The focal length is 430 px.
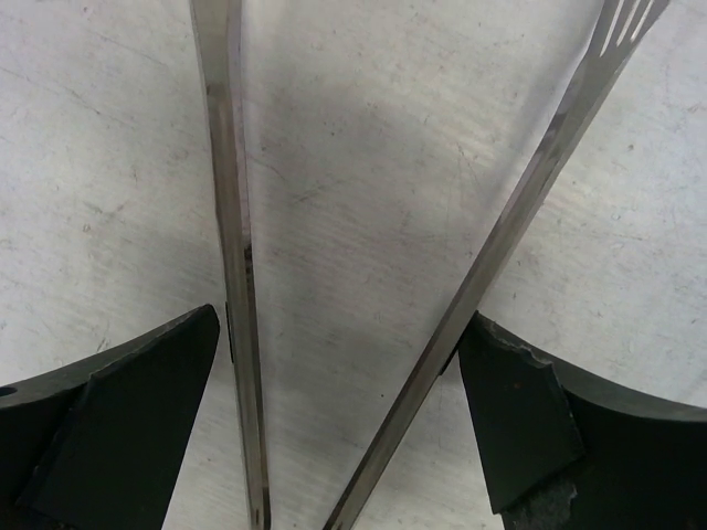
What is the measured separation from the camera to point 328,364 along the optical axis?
0.518 ft

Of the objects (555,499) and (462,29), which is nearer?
(555,499)

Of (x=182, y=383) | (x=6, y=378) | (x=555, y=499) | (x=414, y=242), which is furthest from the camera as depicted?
(x=6, y=378)

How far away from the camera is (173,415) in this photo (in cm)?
11.7

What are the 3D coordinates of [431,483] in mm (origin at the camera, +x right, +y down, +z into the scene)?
(30, 82, 167)

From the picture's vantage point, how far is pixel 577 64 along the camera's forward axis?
128mm

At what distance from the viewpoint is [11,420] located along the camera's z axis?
0.062 meters

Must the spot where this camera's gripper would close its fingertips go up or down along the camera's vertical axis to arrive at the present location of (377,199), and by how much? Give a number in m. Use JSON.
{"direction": "up", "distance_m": 0.040}

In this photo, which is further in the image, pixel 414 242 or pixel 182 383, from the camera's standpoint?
pixel 414 242

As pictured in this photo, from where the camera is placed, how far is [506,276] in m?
0.145

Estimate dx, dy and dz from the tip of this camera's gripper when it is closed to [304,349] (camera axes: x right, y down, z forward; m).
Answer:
(-0.012, 0.012, 0.007)

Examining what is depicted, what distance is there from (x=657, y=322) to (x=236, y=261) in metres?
0.146

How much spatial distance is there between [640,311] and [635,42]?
0.085 m

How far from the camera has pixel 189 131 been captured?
5.53 inches

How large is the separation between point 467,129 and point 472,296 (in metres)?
0.055

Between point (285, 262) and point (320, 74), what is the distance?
0.061 metres

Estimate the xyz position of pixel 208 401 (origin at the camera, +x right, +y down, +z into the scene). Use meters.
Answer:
(-0.056, 0.050, 0.165)

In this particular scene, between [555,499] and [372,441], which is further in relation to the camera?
[372,441]

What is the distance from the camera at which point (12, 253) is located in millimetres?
155

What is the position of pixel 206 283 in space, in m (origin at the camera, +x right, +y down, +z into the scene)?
(-0.052, 0.004, 0.153)

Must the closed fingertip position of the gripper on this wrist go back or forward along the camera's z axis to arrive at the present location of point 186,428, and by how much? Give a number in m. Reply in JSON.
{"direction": "back", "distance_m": 0.024}

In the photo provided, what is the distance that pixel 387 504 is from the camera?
0.562ft

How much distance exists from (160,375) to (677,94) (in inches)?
6.58

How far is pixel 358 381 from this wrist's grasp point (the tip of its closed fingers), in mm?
27

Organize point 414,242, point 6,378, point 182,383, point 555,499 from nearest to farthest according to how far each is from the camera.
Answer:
point 555,499 → point 182,383 → point 414,242 → point 6,378

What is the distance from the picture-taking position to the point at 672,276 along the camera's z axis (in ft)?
0.465

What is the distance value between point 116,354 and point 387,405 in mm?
96
